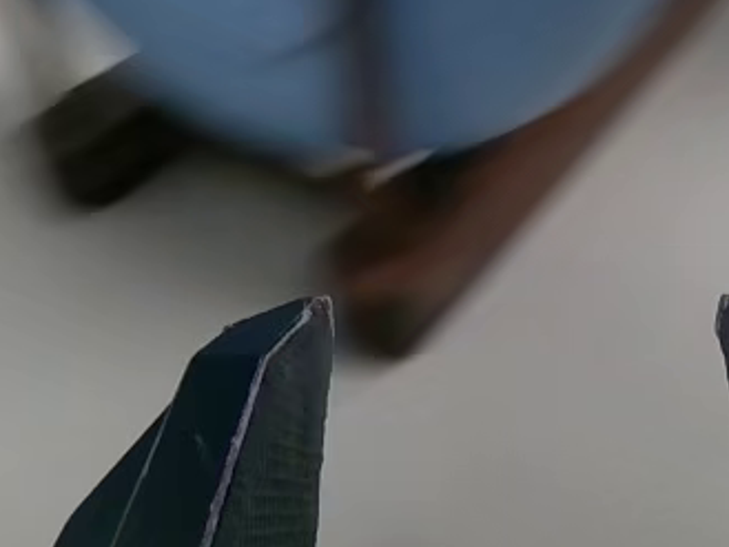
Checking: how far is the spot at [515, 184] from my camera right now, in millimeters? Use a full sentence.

The spot at [515, 184] lies at roughly 190 millimeters from the camera.

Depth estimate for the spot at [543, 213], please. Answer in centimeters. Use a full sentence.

Seen from the camera, the spot at [543, 213] lies at a depth of 20.6 centimeters.

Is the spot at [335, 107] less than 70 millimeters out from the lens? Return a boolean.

False

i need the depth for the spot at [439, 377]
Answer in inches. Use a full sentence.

The distance from the camera to the spot at [439, 377] is 6.8 inches.

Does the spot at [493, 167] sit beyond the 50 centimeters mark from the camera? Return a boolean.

False

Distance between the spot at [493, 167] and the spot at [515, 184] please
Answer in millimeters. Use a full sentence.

Between the spot at [493, 167] and the spot at [515, 184], the distance is 6 millimeters.

